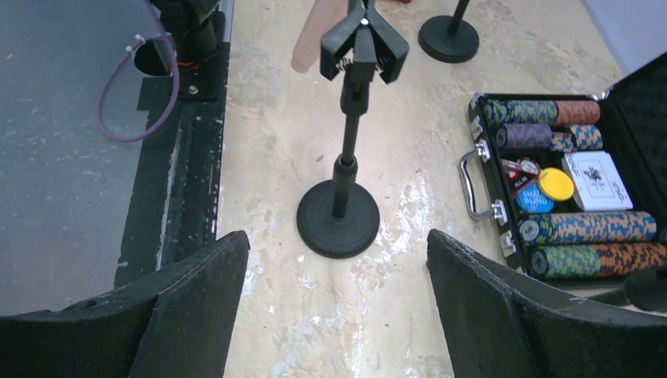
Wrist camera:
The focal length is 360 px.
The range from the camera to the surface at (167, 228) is 18 in.
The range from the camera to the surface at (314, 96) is 23 in.
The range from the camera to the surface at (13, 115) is 20 in.
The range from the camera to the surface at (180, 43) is 21 in.
